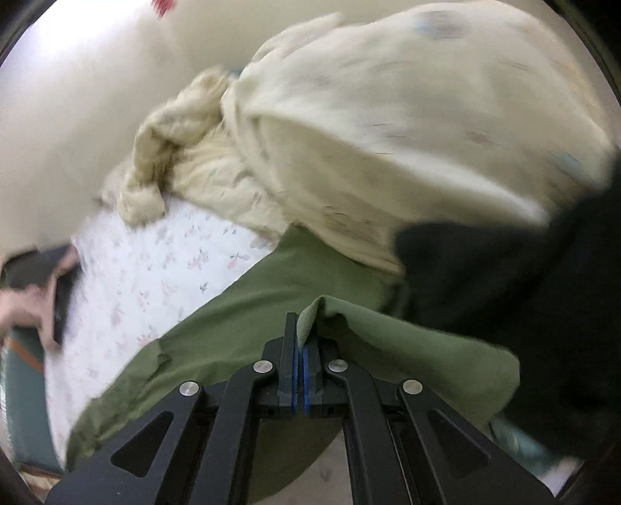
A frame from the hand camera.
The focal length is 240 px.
Is the sheet at 155,268 more than 30 cm from where the picture was taken? Answer yes or no.
yes
The cream quilt at 369,136 is how far from the camera?
18.0 cm
how far the sheet at 155,268 from the cream quilt at 369,136
51.8 cm
